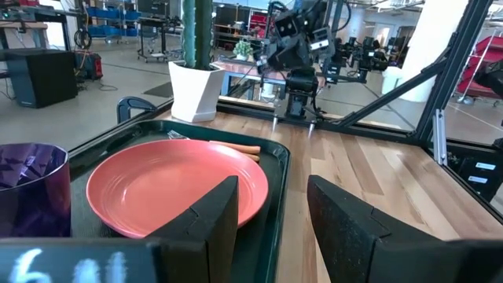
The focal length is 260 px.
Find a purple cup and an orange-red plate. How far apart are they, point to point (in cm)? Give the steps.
Purple cup: pixel (35, 196), depth ≈ 20.8 cm
Orange-red plate: pixel (154, 178), depth ≈ 41.4 cm
Offset across the image ≈ 2.2 cm
Depth offset = 41.4 - 20.8 = 20.6 cm
Total distance = sqrt(offset across the image^2 + depth offset^2) = sqrt(2.2^2 + 20.6^2) = 20.7 cm
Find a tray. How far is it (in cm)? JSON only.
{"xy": [259, 235], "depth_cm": 33.5}
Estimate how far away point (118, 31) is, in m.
5.017
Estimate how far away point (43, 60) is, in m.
2.642
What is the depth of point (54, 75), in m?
2.790
